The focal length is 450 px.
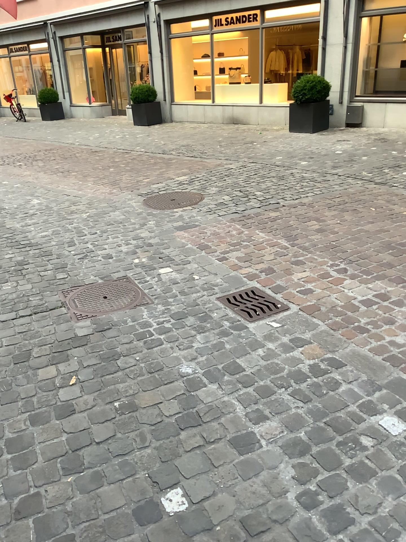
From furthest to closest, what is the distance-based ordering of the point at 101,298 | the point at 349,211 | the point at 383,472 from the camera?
the point at 349,211, the point at 101,298, the point at 383,472

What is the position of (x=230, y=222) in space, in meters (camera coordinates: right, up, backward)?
(0.28, 0.42, -4.39)

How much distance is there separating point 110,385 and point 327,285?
1.58 metres

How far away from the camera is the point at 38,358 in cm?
233

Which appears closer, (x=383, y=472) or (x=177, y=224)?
(x=383, y=472)

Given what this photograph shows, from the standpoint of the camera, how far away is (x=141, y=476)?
160 centimetres

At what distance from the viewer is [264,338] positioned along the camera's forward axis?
2.43m

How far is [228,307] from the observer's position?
2.80 meters

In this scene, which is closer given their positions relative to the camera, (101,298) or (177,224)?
(101,298)

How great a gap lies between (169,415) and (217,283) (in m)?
1.35

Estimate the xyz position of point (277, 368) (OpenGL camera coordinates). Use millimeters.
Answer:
(362, -498, -2168)

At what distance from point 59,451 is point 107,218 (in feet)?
10.7

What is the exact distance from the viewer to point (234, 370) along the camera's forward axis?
2.17 metres

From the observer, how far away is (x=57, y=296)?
9.85ft

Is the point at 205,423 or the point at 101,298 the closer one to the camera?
the point at 205,423

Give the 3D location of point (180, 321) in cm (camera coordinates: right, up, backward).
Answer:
(-13, -33, -265)

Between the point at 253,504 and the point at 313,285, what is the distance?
5.68 feet

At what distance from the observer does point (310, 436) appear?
1.74 meters

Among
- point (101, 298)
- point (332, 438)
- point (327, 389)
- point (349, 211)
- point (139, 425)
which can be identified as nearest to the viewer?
point (332, 438)

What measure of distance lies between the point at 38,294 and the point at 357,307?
2.07 metres

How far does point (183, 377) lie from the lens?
84.4 inches

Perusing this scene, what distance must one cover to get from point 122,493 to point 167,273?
1.94m

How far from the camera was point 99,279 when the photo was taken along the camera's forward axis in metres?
3.26
